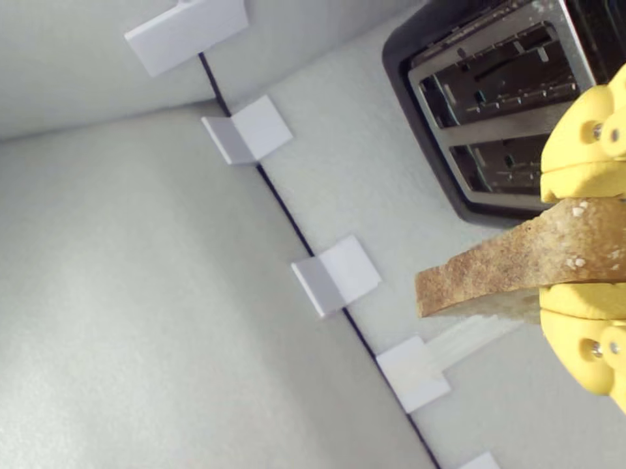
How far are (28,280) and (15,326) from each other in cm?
4.2

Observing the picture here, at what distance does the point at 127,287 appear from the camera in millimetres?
436

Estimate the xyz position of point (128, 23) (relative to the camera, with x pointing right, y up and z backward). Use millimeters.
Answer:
(-163, 187, -430)

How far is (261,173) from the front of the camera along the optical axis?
599 mm

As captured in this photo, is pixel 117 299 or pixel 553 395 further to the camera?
pixel 553 395

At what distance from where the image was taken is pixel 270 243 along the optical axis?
1.780ft

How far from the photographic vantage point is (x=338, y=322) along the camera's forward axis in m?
0.538

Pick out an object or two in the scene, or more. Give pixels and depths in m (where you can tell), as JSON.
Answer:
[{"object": "toaster", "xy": [496, 78], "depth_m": 0.475}, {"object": "bread", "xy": [529, 260]}]

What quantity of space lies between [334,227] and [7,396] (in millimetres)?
373

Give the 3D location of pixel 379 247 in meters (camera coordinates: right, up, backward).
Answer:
(0.079, -0.016, -0.583)

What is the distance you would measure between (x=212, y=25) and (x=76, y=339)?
0.320m

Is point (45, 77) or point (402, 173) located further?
point (402, 173)

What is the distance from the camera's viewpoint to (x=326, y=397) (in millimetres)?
479

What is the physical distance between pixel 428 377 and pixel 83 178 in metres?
0.424

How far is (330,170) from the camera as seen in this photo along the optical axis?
601mm

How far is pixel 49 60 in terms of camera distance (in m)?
0.419

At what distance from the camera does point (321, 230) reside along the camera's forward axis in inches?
23.19
